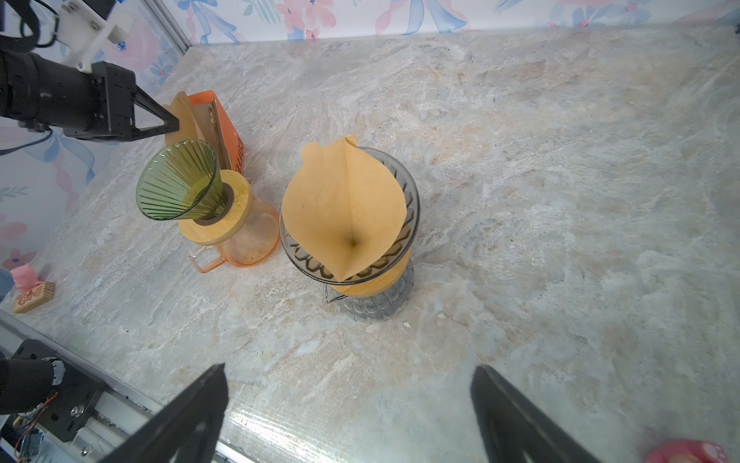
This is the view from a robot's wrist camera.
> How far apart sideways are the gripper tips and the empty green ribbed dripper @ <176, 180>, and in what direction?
0.203 m to the left
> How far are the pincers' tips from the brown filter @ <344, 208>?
0.167 m
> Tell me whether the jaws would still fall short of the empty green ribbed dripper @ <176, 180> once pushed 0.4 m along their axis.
no
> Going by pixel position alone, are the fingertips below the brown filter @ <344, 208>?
yes
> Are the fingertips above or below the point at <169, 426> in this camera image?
above
